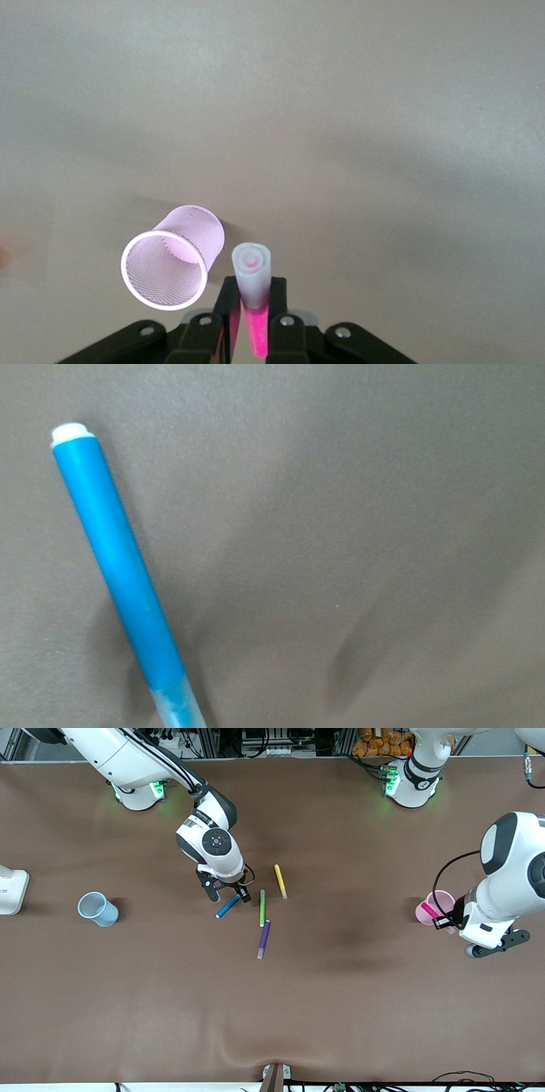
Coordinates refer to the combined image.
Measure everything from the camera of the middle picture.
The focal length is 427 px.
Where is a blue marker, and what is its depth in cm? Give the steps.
Pixel: (126, 589)
Edges: (114, 602), (153, 586)
Size in pixels = √((153 - 114)² + (602 - 586)²) = 42 px
Real size ≈ 1.5 cm
Depth = focal length × real size / size in pixels = 427 × 1.5 / 42 = 15.2 cm
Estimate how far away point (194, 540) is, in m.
0.16
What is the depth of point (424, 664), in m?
0.18
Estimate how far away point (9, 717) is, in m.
0.17
